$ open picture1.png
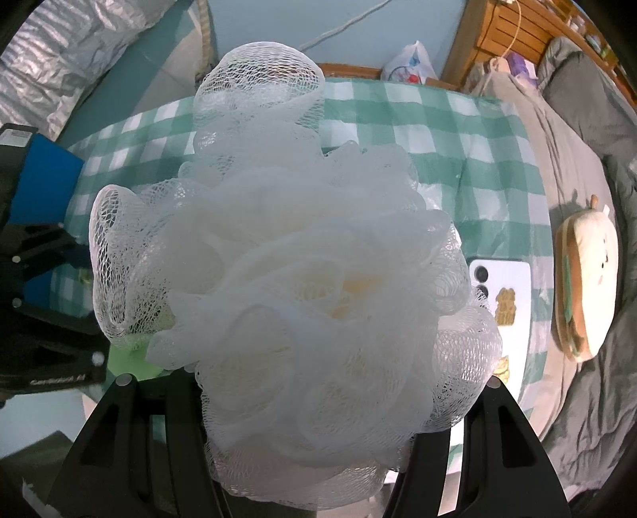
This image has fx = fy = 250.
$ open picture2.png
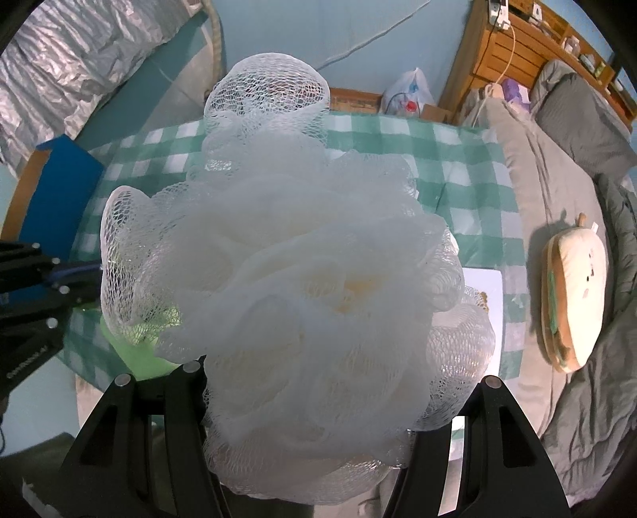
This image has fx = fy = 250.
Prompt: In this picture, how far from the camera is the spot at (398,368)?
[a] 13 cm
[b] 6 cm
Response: [b]

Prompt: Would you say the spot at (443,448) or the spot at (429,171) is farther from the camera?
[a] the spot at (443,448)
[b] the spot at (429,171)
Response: [b]

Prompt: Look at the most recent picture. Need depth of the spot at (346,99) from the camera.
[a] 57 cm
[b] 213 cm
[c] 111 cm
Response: [c]

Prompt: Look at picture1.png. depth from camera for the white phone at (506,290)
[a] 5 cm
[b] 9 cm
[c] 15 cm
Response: [c]

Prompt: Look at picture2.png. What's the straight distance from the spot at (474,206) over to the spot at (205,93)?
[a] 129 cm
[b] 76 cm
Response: [a]

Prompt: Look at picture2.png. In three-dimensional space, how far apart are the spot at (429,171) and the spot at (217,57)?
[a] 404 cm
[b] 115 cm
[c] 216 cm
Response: [b]

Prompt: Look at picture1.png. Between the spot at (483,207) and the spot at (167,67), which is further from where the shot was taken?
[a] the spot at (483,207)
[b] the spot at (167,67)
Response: [b]

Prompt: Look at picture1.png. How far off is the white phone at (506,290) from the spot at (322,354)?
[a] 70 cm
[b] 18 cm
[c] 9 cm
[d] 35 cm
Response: [b]

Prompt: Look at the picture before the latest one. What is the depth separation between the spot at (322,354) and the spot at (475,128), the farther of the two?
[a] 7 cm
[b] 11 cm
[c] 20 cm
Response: [b]

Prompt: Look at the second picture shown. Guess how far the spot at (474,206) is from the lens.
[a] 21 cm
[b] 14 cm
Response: [a]

